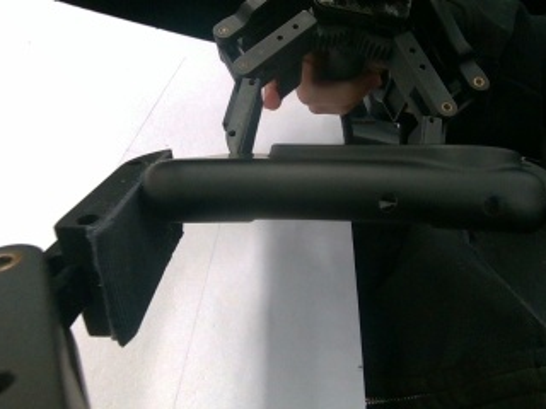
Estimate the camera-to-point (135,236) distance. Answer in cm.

8.5 cm

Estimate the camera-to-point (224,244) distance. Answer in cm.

28.0 cm

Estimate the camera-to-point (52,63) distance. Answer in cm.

39.2 cm

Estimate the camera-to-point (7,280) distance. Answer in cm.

6.5 cm

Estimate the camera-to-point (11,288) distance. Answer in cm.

6.3 cm

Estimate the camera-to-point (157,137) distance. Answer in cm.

34.8 cm

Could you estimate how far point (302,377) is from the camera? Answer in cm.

22.3 cm

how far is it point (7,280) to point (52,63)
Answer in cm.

40.4 cm

